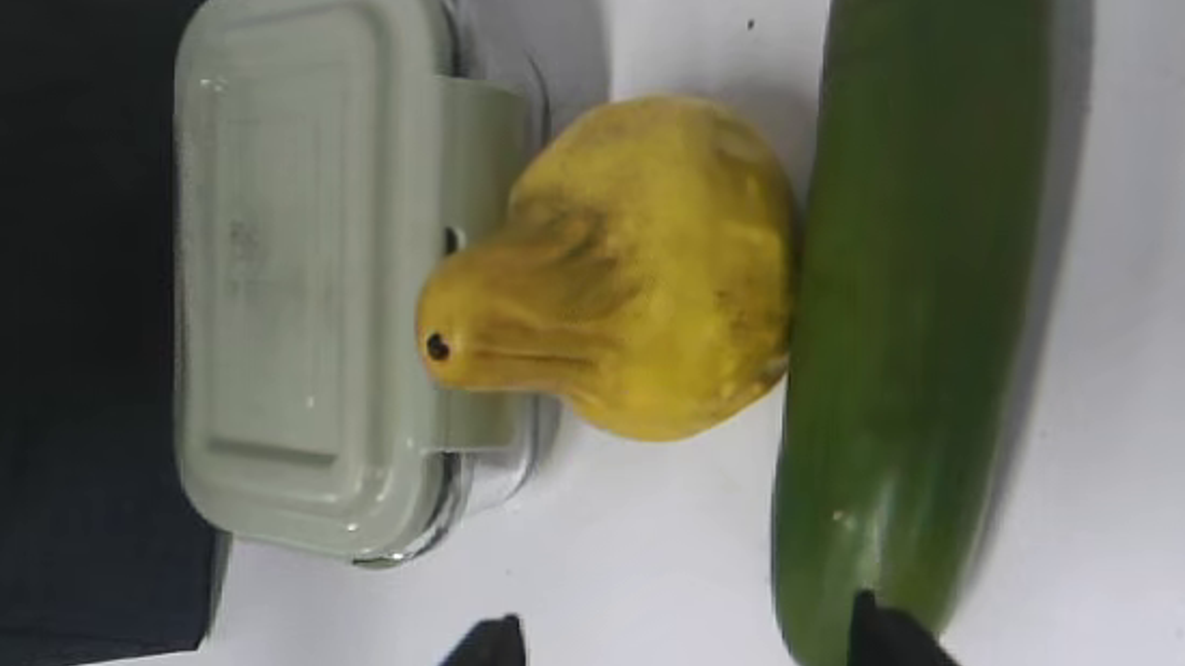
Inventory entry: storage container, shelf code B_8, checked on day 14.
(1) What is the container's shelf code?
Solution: The shelf code is B_8.
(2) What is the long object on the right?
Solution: It is a long, smooth, dark green vegetable, like a cucumber.
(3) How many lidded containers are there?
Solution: There is one lidded container.
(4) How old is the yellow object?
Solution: Can't tell from the photo.
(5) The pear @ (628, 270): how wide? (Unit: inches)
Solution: 2.4
